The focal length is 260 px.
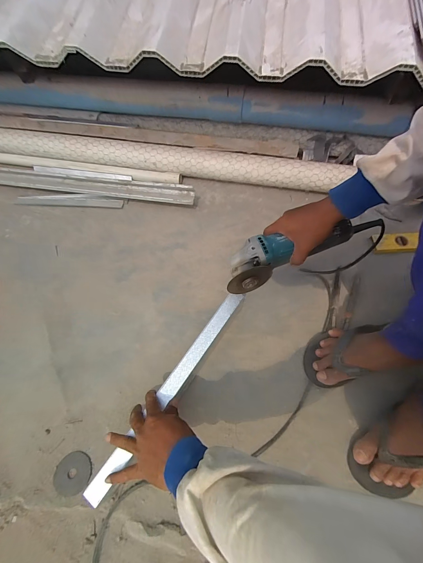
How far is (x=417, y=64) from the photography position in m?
0.458

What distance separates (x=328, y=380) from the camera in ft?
1.642

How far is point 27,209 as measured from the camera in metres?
0.749

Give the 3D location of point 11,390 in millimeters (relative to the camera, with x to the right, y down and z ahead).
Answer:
(-411, 224, 525)

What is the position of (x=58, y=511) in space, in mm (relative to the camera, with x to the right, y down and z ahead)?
(-263, 396, 441)

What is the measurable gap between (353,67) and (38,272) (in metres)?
0.836

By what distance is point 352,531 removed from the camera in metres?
0.185

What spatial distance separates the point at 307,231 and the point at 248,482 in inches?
14.13

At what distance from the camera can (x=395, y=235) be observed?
2.188ft

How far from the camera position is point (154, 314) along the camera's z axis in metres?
0.605

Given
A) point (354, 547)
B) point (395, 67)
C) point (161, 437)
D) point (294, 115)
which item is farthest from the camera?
point (294, 115)

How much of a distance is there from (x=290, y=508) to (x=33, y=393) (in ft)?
1.750

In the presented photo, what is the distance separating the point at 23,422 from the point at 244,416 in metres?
0.434

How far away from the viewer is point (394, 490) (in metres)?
0.431

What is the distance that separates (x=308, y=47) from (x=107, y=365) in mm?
749

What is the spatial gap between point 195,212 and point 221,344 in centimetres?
38.3

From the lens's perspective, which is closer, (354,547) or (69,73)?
(354,547)

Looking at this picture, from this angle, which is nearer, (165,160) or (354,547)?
(354,547)

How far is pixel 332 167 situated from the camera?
68.8 cm

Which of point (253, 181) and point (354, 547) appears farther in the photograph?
point (253, 181)

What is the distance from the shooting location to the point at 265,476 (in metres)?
0.272

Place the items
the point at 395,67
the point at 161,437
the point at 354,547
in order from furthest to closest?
the point at 395,67, the point at 161,437, the point at 354,547

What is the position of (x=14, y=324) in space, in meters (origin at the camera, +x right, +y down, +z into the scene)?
(-0.453, 0.100, 0.589)
